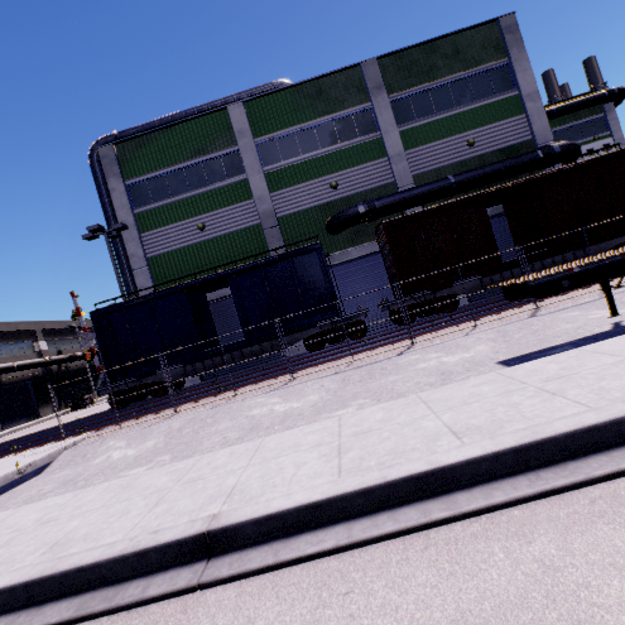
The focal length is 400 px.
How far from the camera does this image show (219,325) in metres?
23.8

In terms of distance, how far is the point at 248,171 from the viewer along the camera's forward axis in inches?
917

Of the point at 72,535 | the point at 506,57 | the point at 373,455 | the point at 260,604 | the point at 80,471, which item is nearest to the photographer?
the point at 260,604

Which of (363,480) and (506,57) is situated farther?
(506,57)

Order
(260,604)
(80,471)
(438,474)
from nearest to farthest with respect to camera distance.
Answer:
1. (260,604)
2. (438,474)
3. (80,471)

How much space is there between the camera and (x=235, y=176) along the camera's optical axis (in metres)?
23.7

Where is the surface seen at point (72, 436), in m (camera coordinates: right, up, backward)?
(-8.81, -4.53, -14.99)

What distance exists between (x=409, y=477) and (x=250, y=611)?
1.60 m

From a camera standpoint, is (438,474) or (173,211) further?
(173,211)

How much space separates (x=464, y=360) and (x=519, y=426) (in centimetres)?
641

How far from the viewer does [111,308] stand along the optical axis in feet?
61.1

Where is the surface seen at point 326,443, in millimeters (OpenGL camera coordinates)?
(178, -1677, -5168)

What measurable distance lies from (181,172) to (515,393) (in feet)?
77.0

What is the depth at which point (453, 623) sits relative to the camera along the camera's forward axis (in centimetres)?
220

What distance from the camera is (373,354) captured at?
44.6 ft

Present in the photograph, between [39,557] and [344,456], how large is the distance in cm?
334

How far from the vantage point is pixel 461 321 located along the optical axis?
46.2ft

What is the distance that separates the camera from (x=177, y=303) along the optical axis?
18.5 meters

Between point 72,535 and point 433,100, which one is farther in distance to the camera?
point 433,100

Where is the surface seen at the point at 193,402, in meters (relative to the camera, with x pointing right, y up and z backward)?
(-4.25, -3.20, -14.54)

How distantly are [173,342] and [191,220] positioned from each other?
8.59 metres

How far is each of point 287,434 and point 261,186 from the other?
64.0 ft

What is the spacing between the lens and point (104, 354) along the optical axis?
18.7 m
